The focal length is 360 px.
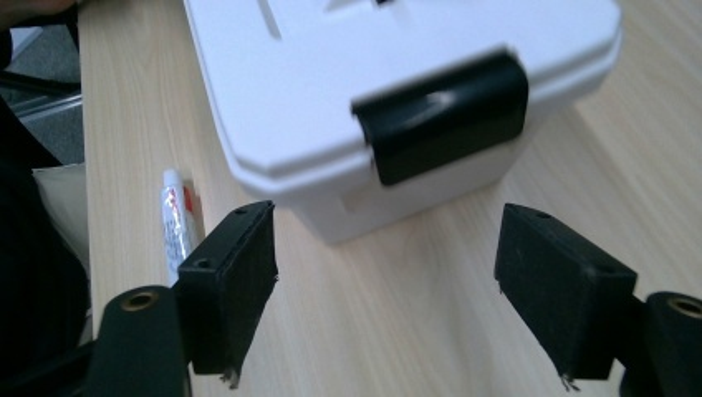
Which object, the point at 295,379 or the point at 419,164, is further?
the point at 295,379

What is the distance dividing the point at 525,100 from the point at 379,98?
0.059 meters

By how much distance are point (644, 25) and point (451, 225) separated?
261 millimetres

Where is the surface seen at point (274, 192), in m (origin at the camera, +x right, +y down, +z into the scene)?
(-0.031, -0.002, 0.147)

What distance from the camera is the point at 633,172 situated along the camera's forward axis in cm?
26.9

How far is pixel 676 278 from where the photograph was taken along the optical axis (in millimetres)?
239

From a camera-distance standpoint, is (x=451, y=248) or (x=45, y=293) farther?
(x=45, y=293)

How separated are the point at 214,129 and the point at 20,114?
138.8 centimetres

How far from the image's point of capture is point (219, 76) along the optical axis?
15.3 centimetres

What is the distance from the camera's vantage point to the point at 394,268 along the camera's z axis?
26.1 centimetres

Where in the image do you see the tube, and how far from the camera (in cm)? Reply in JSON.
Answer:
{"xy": [176, 219], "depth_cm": 27.2}

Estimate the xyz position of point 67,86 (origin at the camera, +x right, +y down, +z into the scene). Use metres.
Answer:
(-0.990, -0.390, 1.247)

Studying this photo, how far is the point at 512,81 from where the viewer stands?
13.9 centimetres

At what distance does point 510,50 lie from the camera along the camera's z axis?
0.145 meters

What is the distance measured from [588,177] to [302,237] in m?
0.223

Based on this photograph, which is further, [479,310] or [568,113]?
[568,113]

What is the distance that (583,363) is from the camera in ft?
0.228

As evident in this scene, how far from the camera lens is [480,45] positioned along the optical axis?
14.7cm
